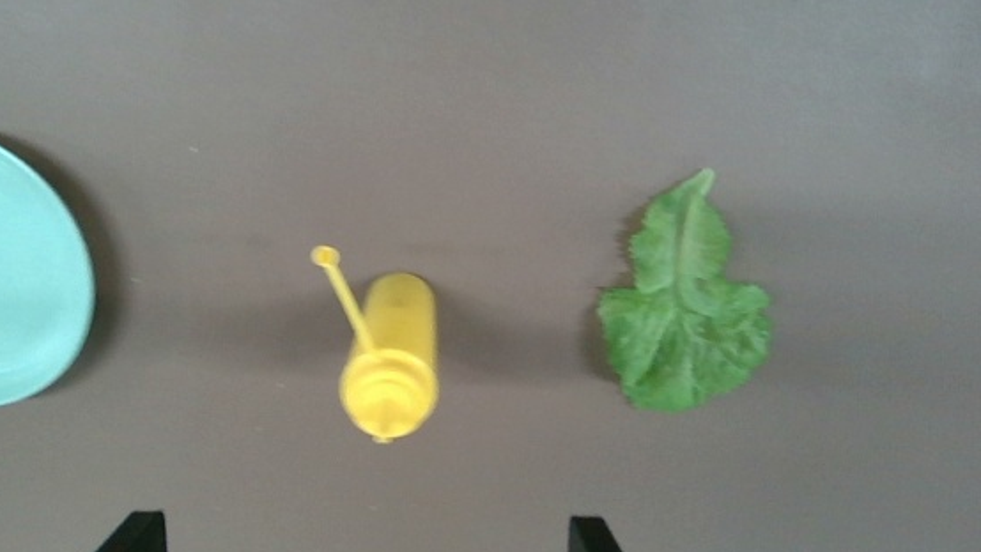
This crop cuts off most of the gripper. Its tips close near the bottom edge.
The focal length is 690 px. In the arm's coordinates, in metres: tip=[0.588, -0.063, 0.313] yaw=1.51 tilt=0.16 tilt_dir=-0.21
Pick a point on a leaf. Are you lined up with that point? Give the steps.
Leaf: pixel (687, 333)
Going straight down, the gripper lands at: (408, 246)
Error right in the picture ≈ 0.193 m
Error up in the picture ≈ -0.061 m
Picture right, in the arm's axes = (cos(yaw), sin(yaw)) = (cos(1.51), sin(1.51)) = (0.061, 0.998)
Picture up, in the arm's axes = (-sin(yaw), cos(yaw)) = (-0.998, 0.061)
Move = error right × picture right + error up × picture up = 0.193 × (0.061, 0.998) + (-0.061) × (-0.998, 0.061) = (0.073, 0.189) m
Target = tip + move = (0.588, -0.063) + (0.073, 0.189) = (0.661, 0.126) m
Length of the move = √(0.073² + 0.189²) = 0.203 m
Lined up (within 0.02 m)? 0.203 ≥ 0.02, so no
